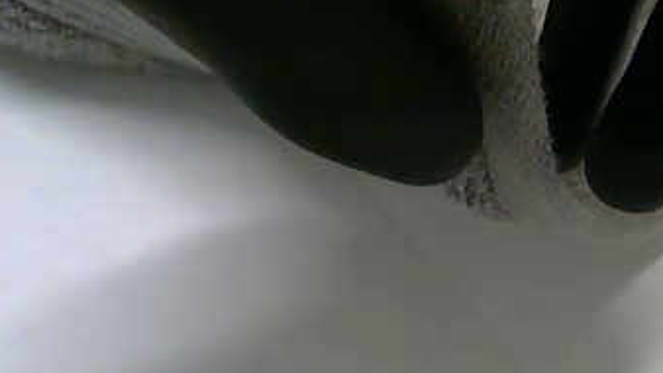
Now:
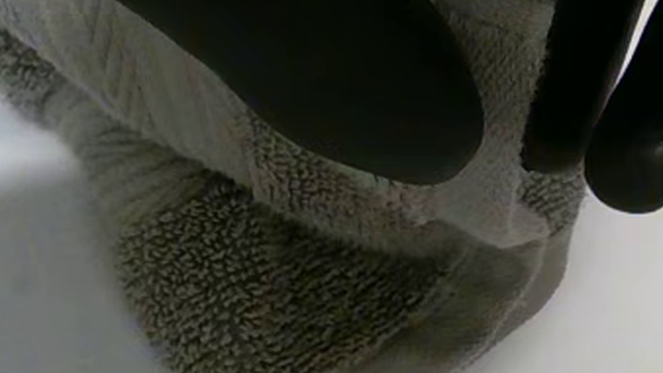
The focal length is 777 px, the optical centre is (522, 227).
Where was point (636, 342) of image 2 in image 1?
out of view
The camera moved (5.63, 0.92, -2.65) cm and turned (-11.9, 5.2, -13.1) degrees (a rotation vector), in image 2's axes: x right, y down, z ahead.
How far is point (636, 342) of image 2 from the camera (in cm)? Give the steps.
Same point in image 1: out of view, so can't triangulate
Estimated depth ≈ 28.1 cm
